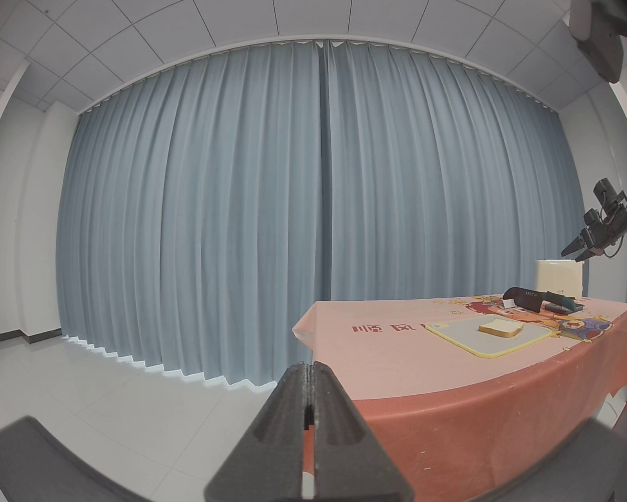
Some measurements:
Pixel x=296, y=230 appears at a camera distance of 1.24 metres.
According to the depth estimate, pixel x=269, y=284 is 1.25 metres from the camera.
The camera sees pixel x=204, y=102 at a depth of 1.33 metres.
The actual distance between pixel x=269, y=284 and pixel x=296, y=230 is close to 0.38 metres.
